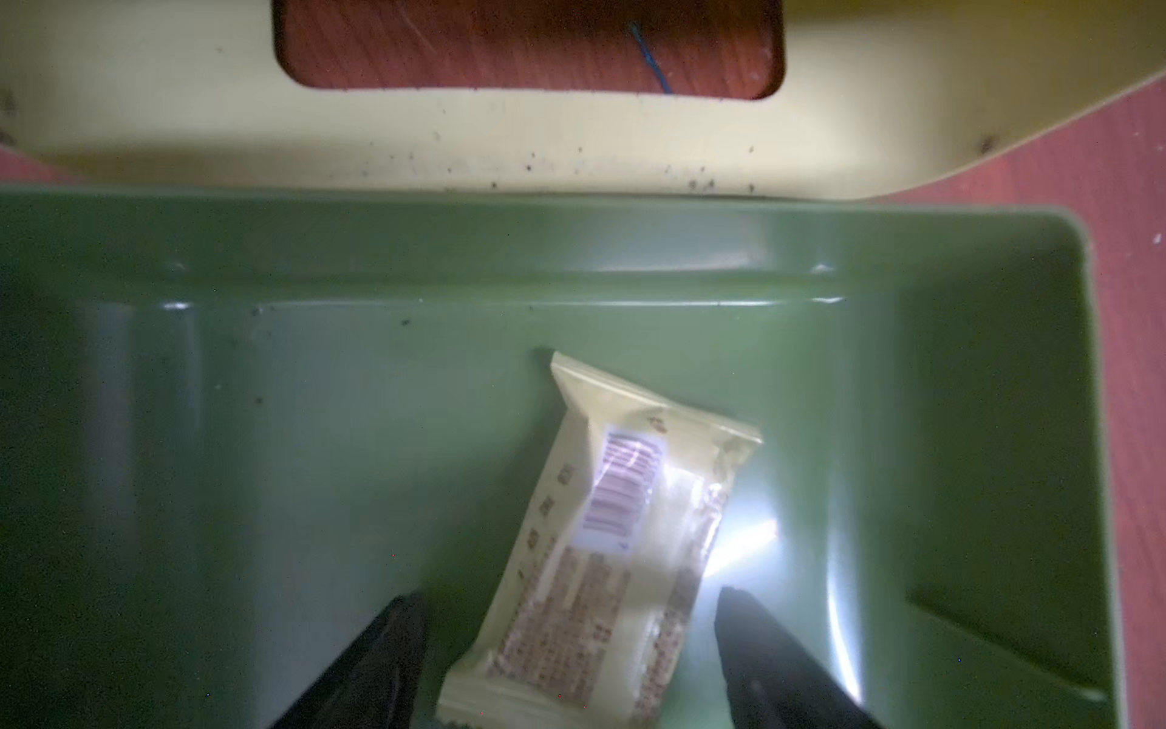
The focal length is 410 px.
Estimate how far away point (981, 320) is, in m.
0.090
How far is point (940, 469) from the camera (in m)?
0.100
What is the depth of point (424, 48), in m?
0.104
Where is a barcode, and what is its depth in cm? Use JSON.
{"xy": [629, 466], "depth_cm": 9.8}
